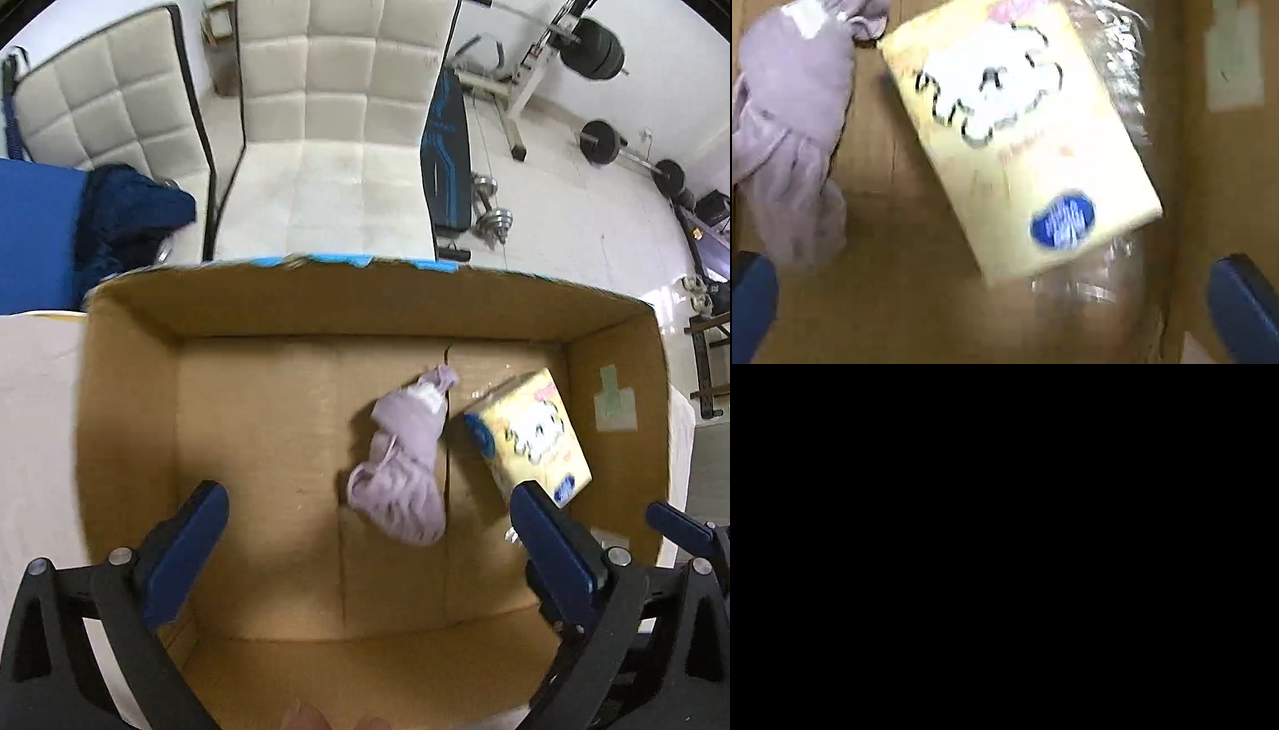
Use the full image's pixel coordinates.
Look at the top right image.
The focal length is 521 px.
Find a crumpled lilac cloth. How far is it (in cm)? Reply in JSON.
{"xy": [796, 110], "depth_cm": 17.0}
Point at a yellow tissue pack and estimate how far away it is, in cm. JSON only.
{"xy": [1024, 117], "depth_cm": 14.6}
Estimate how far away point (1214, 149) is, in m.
0.157
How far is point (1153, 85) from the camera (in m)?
0.195
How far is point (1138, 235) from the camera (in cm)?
19.2
